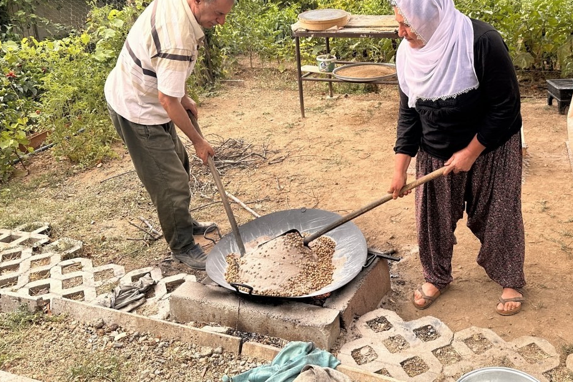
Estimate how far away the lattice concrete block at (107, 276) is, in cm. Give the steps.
Edges: (93, 277), (125, 270)
True size ≈ 20.5 cm
Size in the image = √((125 - 93)² + (277 - 270)²) = 33 px
Focal length ≈ 530 px
Distance from the camera = focal length × true size / size in the image = 530 × 20.5 / 33 = 329.2 cm
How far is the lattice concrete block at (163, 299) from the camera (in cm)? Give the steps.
Edges: (184, 274), (150, 317)
True size ≈ 31.3 cm
Size in the image = √((184 - 150)² + (317 - 274)²) = 55 px
Distance from the camera = focal length × true size / size in the image = 530 × 31.3 / 55 = 301.6 cm
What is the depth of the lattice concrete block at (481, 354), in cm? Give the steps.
Edges: (444, 367), (513, 366)
True size ≈ 31.1 cm
Size in the image = √((513 - 444)² + (367 - 366)²) = 69 px
Distance from the camera = focal length × true size / size in the image = 530 × 31.1 / 69 = 238.9 cm
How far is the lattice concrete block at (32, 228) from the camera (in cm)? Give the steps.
Edges: (14, 228), (50, 232)
True size ≈ 26.1 cm
Size in the image = √((50 - 14)² + (232 - 228)²) = 36 px
Distance from the camera = focal length × true size / size in the image = 530 × 26.1 / 36 = 384.2 cm
